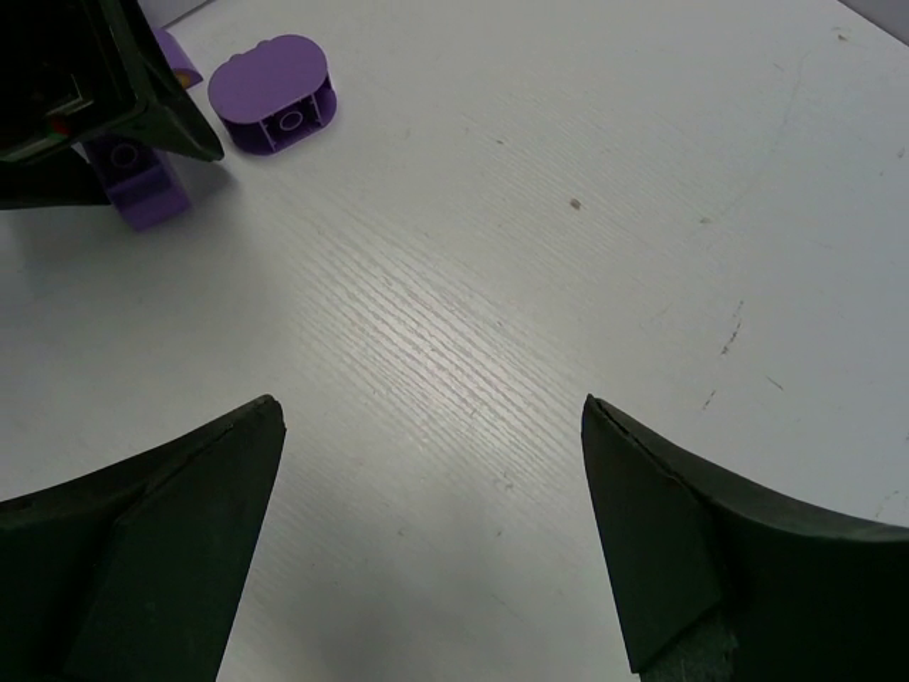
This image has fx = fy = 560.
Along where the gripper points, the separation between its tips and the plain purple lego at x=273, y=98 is 193 millimetres.
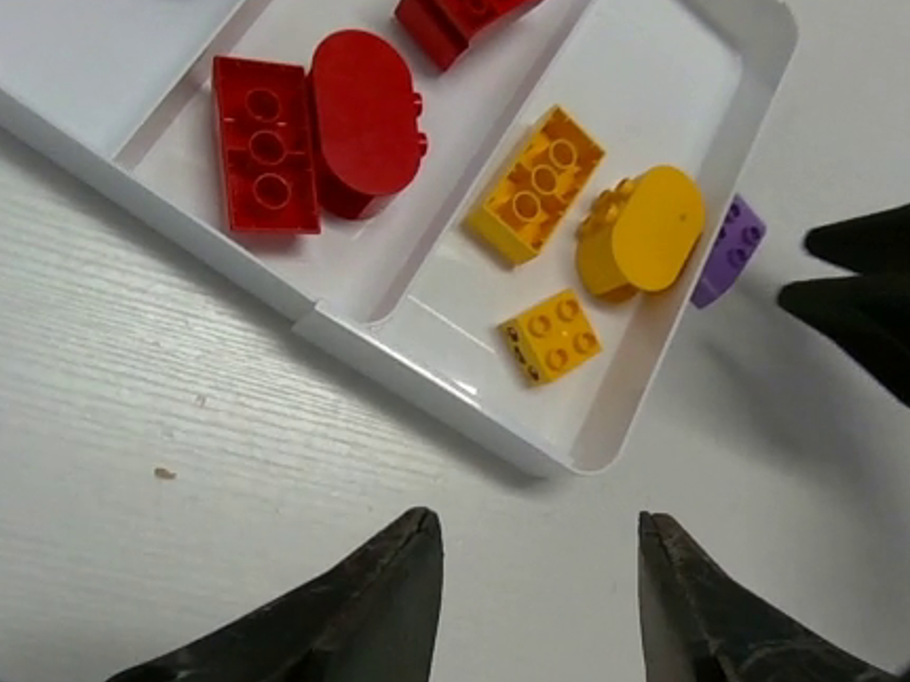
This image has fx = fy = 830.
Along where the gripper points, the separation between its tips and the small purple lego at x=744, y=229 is 265 millimetres.
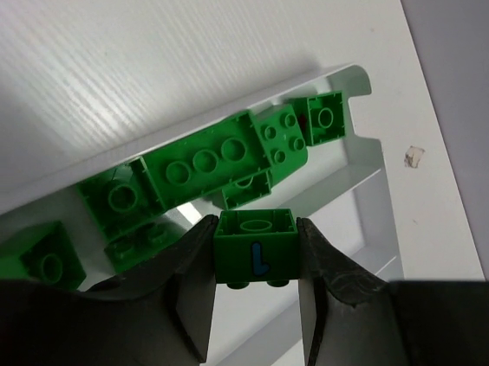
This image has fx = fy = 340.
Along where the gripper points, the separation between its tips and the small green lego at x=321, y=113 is 102 millimetres.
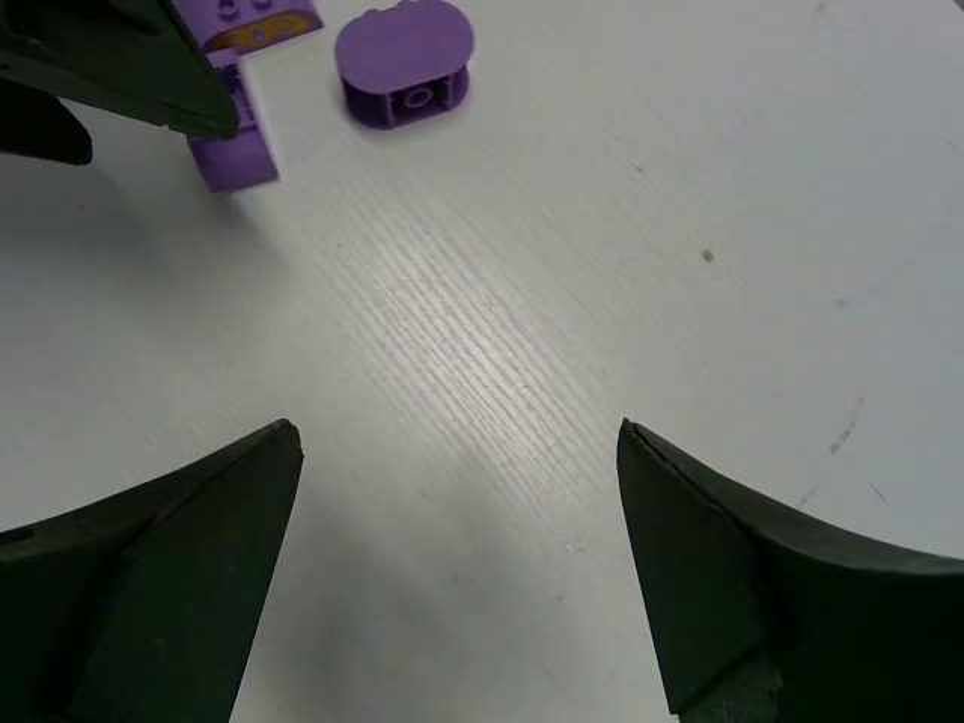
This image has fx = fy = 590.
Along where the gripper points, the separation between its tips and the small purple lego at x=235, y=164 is 155 millimetres.
